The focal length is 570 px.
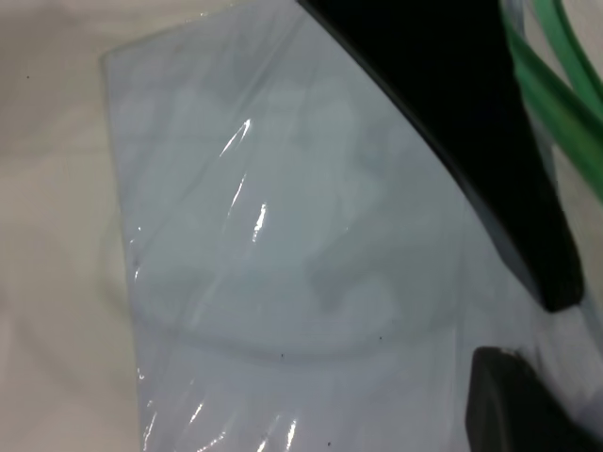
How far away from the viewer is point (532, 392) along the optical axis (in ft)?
0.341

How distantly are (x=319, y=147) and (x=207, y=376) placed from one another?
0.117 m

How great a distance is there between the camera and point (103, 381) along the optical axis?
0.829 ft

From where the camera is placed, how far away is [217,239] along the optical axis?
10.58 inches

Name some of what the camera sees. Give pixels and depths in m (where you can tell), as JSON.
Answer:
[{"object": "zipper", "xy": [556, 85]}, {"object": "bag", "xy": [284, 265], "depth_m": 0.256}]

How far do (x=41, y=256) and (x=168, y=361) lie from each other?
9.1 cm

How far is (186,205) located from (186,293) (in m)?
0.045

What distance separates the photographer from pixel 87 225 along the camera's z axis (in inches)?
11.33

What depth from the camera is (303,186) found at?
26.9cm

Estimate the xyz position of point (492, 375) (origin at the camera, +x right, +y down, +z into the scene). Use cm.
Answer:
(3.7, 2.7, 10.9)

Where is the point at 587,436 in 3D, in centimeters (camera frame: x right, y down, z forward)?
(5.5, 3.9, 11.0)

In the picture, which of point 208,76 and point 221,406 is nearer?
point 221,406

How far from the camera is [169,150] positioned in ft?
0.970

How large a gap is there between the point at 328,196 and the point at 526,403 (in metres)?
0.172

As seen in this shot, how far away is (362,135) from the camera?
272 millimetres

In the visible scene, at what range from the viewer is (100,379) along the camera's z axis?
0.253m

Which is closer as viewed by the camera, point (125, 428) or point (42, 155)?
point (125, 428)
